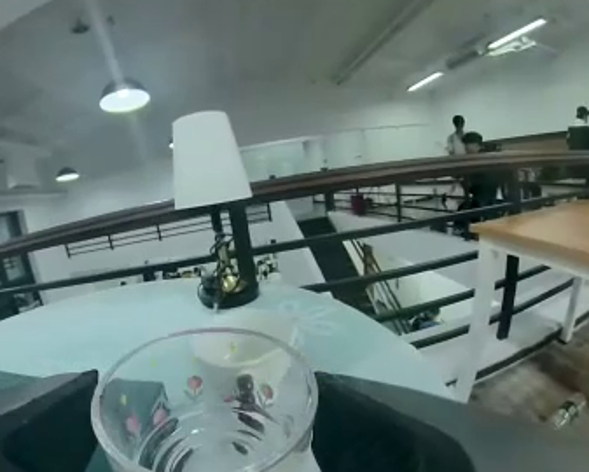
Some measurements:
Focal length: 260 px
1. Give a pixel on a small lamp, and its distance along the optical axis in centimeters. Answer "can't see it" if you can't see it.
[214, 201], 46 cm
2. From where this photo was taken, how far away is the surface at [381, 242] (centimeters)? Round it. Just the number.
474
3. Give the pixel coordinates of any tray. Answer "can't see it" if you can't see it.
can't see it
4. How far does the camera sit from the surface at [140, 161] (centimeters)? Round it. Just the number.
515
